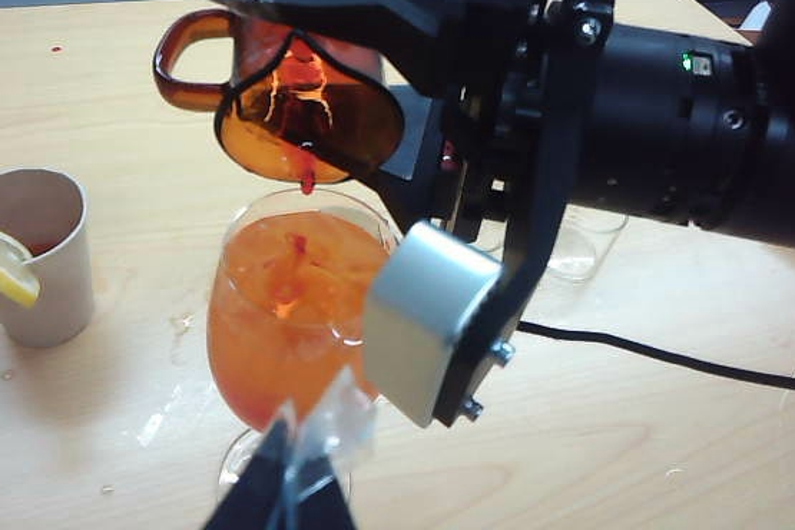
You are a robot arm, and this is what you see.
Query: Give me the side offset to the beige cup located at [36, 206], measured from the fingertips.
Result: Left by 0.189 m.
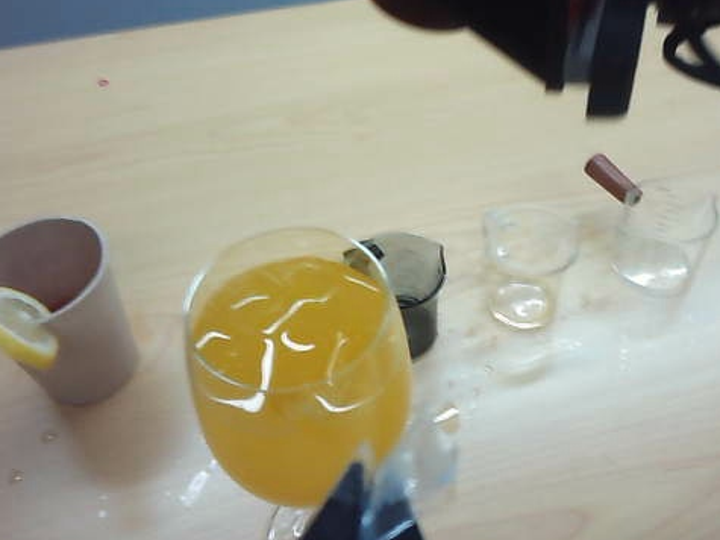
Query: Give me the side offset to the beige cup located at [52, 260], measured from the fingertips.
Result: Left by 0.215 m.
